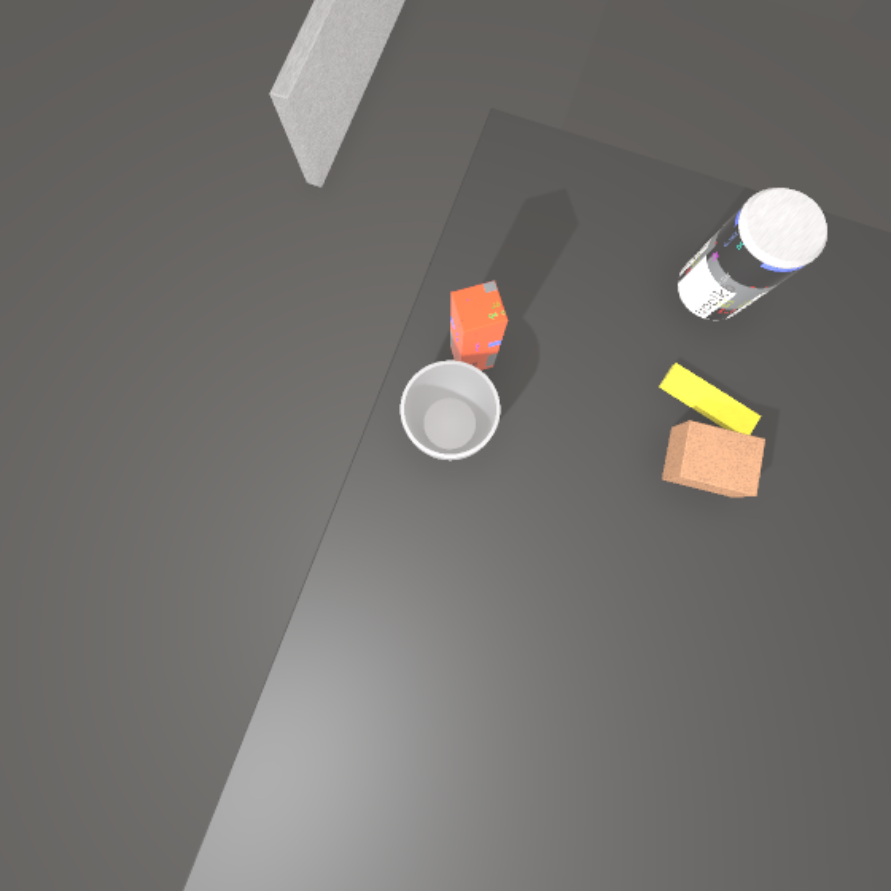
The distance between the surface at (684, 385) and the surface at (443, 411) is 24.8 cm.
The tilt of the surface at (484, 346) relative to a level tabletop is 90°.
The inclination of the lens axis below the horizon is 81°.
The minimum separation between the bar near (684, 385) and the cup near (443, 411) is 18.1 cm.
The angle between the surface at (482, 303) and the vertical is 90°.
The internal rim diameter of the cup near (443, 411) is 8.1 cm.
